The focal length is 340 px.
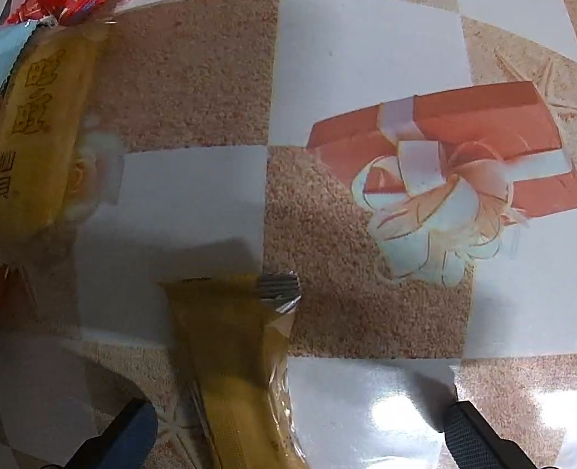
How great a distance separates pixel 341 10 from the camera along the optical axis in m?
0.12

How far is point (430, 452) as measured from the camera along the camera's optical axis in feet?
0.38

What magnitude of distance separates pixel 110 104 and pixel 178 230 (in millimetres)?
62

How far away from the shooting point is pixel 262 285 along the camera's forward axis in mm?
118

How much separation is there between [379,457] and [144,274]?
4.76 inches

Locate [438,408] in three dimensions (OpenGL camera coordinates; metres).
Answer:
(0.061, -0.068, -0.117)

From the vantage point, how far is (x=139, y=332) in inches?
4.77

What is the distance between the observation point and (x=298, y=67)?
0.389 feet

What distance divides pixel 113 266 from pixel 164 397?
0.06 metres

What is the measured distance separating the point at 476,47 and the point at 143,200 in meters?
0.15

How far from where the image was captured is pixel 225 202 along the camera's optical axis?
0.396 feet

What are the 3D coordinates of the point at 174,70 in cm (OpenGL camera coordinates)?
(-4.4, 6.6, -12.0)

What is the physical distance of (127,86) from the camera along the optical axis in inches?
4.73

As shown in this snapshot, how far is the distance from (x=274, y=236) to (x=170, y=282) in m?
0.04

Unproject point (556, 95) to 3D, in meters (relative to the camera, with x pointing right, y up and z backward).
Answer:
(0.121, 0.073, -0.115)

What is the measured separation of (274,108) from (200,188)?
3.9cm

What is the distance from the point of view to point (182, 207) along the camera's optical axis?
121mm

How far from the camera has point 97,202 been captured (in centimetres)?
12.2
